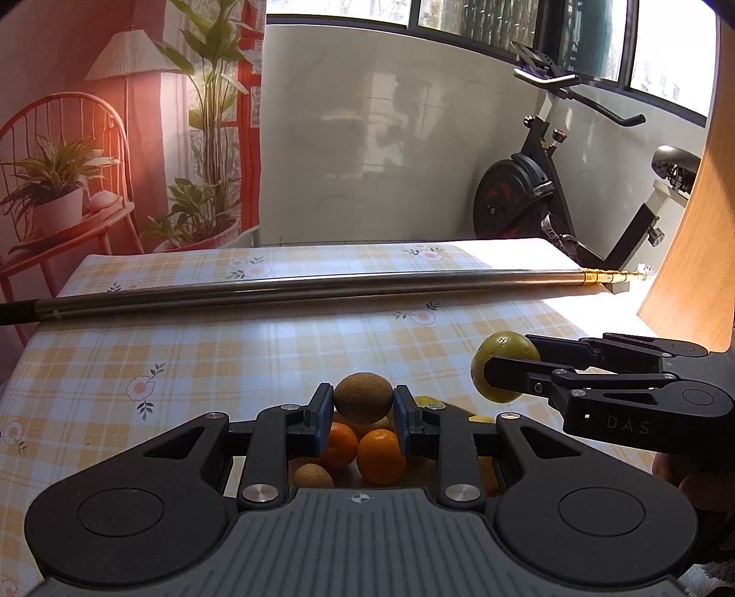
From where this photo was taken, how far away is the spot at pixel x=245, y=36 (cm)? 76.8 centimeters
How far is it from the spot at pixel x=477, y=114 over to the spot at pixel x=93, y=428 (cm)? 169.3 centimeters
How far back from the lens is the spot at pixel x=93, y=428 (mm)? 228 millimeters
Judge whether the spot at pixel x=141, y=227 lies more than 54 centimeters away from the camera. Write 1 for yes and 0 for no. 1
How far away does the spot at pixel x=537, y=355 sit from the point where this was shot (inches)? 7.8 inches
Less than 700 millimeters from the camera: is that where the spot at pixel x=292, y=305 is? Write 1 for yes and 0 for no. 1
